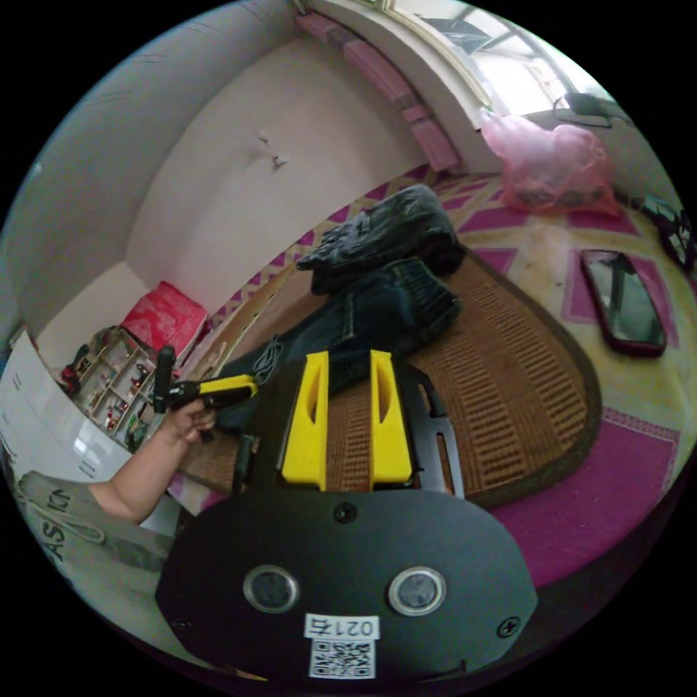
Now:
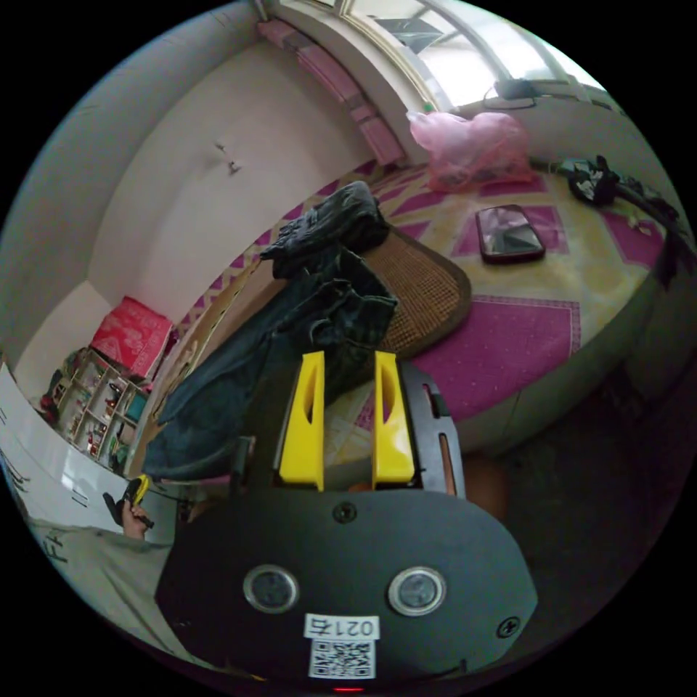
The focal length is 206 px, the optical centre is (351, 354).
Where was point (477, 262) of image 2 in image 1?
[597, 340]
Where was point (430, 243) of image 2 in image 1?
[524, 285]
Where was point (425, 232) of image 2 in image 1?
[512, 266]
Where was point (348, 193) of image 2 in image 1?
[410, 199]
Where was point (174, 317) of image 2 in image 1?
[210, 307]
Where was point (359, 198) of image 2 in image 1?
[427, 207]
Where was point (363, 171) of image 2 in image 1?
[415, 176]
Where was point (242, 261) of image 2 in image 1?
[283, 259]
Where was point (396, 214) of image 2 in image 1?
[464, 231]
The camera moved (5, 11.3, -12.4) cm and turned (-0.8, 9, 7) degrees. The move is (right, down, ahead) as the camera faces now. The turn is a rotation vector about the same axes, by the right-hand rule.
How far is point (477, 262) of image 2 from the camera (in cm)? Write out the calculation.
Match in image 1: (597, 340)
Lens distortion: too large to triangulate
Depth ≈ 31.5 cm
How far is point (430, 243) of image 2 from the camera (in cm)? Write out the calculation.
Match in image 1: (524, 285)
Lens distortion: too large to triangulate
Depth ≈ 43.4 cm
